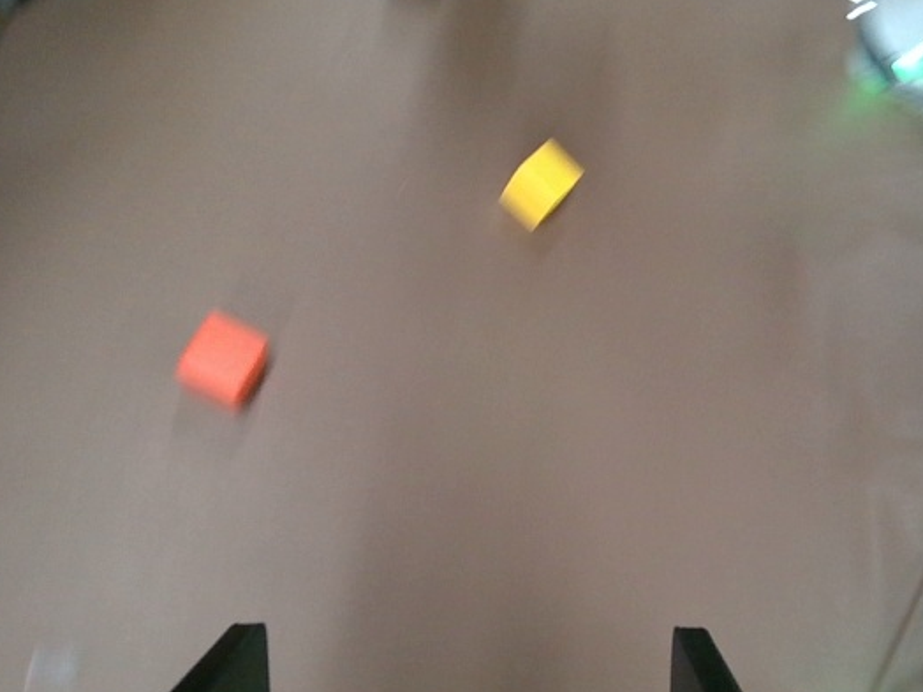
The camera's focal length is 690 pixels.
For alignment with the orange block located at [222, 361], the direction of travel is left.
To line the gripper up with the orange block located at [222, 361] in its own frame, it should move 22 centimeters to the left and 5 centimeters up.
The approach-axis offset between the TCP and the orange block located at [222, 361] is 37 centimeters.
